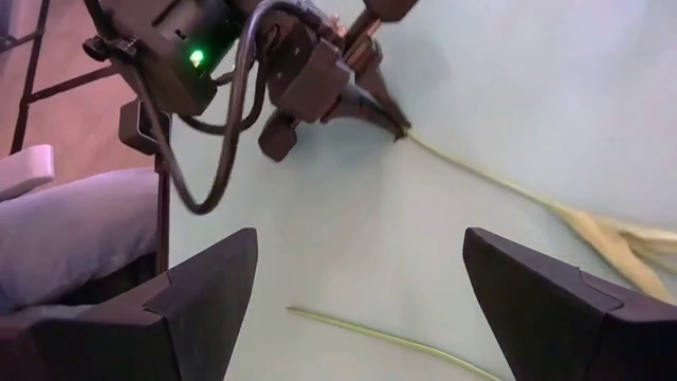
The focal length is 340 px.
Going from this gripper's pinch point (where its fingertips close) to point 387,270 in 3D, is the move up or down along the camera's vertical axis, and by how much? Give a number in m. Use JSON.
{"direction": "down", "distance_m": 0.051}

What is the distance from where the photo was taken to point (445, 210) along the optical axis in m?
0.289

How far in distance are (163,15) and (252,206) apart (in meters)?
0.188

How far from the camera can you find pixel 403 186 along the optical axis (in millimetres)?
305

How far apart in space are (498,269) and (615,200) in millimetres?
237

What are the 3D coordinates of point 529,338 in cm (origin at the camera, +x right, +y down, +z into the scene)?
(4.4, 3.5, 7.8)

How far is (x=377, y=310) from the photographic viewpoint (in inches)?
10.99

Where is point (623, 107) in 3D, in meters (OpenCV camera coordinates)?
(0.231, -0.064, 0.274)

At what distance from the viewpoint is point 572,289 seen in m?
0.068

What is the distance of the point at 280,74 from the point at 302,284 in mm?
176

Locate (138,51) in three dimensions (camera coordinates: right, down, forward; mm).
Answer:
(-114, -78, 196)

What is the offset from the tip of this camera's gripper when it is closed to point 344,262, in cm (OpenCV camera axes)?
(-0.4, 4.7, 18.9)

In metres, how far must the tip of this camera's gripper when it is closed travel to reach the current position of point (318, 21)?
0.180

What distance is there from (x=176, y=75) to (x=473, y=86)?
249 millimetres

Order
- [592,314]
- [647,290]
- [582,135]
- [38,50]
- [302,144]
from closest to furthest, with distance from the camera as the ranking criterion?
1. [592,314]
2. [647,290]
3. [582,135]
4. [302,144]
5. [38,50]

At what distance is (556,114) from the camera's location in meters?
0.287

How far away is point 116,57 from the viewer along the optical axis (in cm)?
19.6

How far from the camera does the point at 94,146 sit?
1604 millimetres

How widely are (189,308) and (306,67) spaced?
0.586ft

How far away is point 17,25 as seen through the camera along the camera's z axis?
87.15 inches

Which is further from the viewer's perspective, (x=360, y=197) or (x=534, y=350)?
(x=360, y=197)

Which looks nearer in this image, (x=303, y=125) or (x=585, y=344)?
(x=585, y=344)

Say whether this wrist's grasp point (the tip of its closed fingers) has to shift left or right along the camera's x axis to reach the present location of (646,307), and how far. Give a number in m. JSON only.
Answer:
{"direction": "right", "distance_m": 0.045}

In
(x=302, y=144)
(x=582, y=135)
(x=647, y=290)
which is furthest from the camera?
(x=302, y=144)

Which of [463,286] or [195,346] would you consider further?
[463,286]

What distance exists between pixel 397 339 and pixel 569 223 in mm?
159

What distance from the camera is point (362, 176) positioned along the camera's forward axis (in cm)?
31.9
